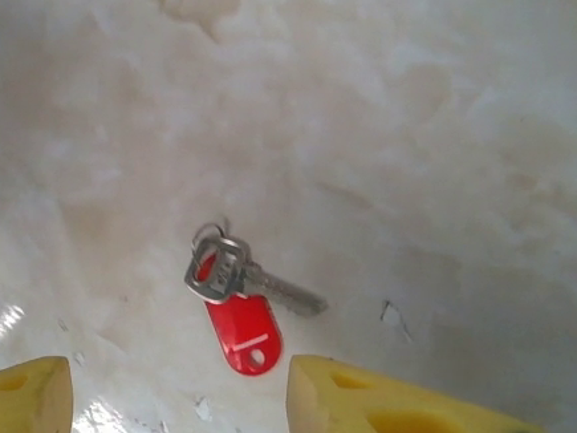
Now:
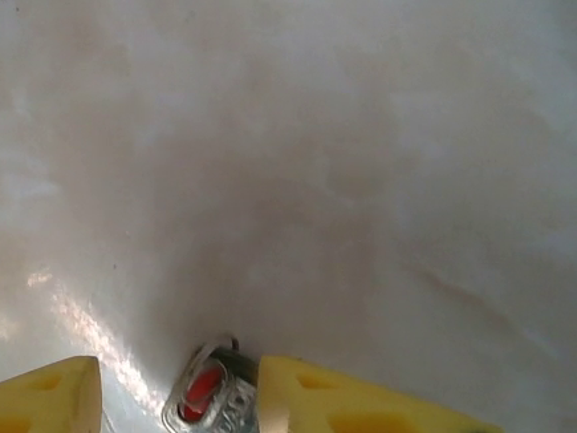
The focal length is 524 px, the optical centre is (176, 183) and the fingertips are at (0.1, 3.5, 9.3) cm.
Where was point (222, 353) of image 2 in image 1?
[218, 239]
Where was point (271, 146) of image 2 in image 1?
[232, 131]
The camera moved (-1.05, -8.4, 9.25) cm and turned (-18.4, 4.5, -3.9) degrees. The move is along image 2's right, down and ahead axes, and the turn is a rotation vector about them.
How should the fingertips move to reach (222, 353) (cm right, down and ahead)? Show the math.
Match in image 1: (218, 239)
Lens distortion: small
Corrected for the turn = (218, 239) rotated by (18.4, -4.5, 3.9) degrees = (179, 70)
Disparity in y = 70 - 353 = -283 px
Pixels from centre = 70 - 183 = -113 px
Depth = (focal length × move down - pixels from centre × move ahead) / disparity = (524 × (-8.4) - (-113) × 9.25) / (-283) = (-4401.6 - (-1045.25)) / (-283) = -3356.35 / (-283) = 11.9 cm
Right of the camera = (x - centre x) × depth / focal length = (222 - 176) × 11.9 / 524 = 1.0 cm
Down from the camera = (y - centre y) × depth / focal length = (353 - 183) × 11.9 / 524 = 3.9 cm
From the fingertips = (right, down, depth) - fingertips = (1.0, 3.9, 11.9) - (0.1, 3.5, 9.3) = (0.9, 0.4, 2.6) cm
Would closing now pinch that exact spot? no
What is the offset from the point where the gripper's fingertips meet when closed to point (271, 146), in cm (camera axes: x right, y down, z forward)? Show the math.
Match in image 1: (232, 131)
Lens distortion: small
Corrected for the turn = (232, 131) rotated by (18.4, -4.5, 3.9) degrees = (203, -47)
Disparity in y = -47 - 146 = -193 px
Pixels from centre = -47 - 183 = -230 px
Depth = (focal length × move down - pixels from centre × move ahead) / disparity = (524 × (-8.4) - (-230) × 9.25) / (-193) = (-4401.6 - (-2127.5)) / (-193) = -2274.1 / (-193) = 11.8 cm
Right of the camera = (x - centre x) × depth / focal length = (271 - 176) × 11.8 / 524 = 2.1 cm
Down from the camera = (y - centre y) × depth / focal length = (146 - 183) × 11.8 / 524 = -0.8 cm
From the fingertips = (right, down, depth) - fingertips = (2.1, -0.8, 11.8) - (0.1, 3.5, 9.3) = (2.0, -4.3, 2.5) cm
Would closing now pinch that exact spot? no
